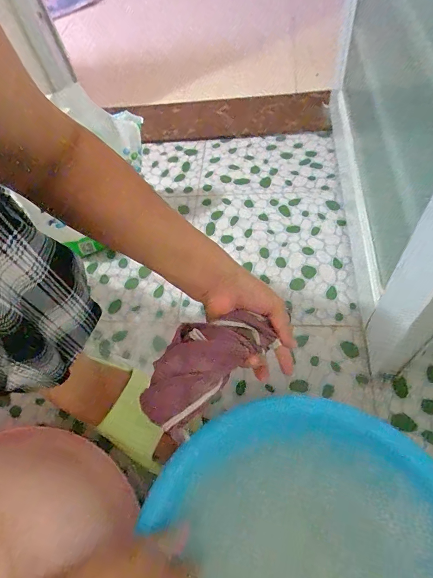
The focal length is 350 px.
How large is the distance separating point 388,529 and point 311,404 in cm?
14.4

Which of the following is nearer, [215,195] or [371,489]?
[371,489]

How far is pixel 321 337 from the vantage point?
0.555 m

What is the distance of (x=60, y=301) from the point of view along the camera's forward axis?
0.885 feet

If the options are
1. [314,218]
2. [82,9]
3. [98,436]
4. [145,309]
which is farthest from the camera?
[82,9]

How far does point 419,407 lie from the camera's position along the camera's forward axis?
1.576 feet

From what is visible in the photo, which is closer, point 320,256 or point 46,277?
point 46,277

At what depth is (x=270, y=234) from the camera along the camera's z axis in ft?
2.242

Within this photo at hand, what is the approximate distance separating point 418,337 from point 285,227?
32.0cm

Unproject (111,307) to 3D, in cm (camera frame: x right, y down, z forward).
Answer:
(-19.1, 3.4, 64.8)

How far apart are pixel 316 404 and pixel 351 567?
0.162 meters

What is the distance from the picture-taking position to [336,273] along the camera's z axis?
0.617 m

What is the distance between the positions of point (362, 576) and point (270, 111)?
948 millimetres

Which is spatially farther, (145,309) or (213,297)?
(145,309)

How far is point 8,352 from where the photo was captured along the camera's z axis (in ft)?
0.806

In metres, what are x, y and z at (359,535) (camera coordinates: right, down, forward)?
(0.151, 0.261, 0.376)

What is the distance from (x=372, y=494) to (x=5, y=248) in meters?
0.423

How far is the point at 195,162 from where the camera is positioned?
0.825 metres

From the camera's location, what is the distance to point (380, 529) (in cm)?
37.5

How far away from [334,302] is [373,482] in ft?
0.906

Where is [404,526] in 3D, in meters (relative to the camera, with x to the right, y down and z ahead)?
(0.199, 0.251, 0.374)

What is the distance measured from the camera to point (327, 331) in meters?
0.560

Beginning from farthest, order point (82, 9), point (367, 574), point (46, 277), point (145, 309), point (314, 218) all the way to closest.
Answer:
point (82, 9)
point (314, 218)
point (145, 309)
point (367, 574)
point (46, 277)
